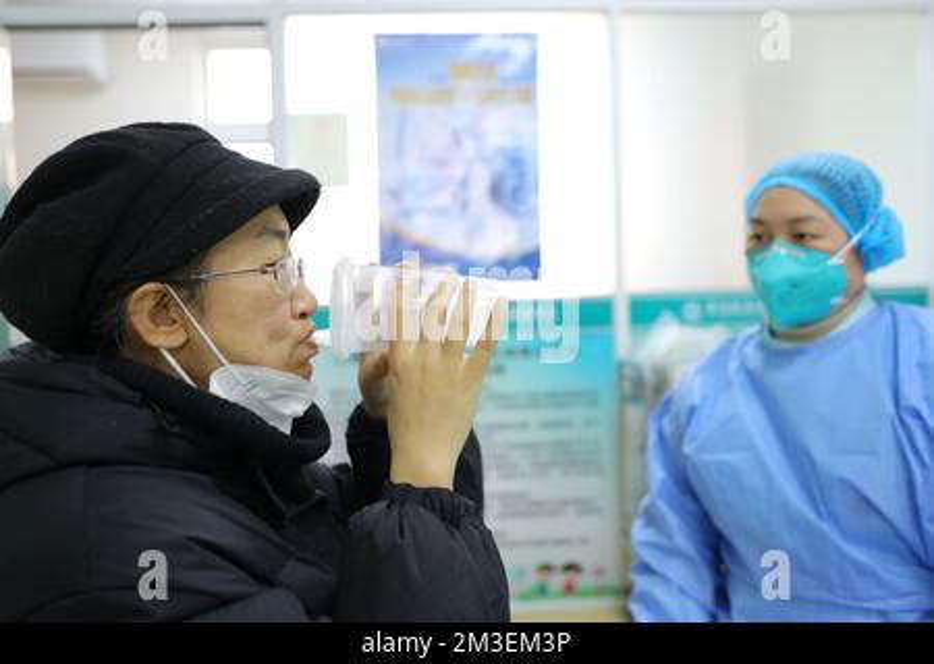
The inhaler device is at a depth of 1.025 m.
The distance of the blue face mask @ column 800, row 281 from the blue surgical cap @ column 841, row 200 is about 0.121 m.
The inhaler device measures 0.070 m across.
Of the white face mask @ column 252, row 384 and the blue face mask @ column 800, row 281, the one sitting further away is the blue face mask.
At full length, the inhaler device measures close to 0.148 m.
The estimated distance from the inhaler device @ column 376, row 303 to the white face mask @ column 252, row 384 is 0.126 m.
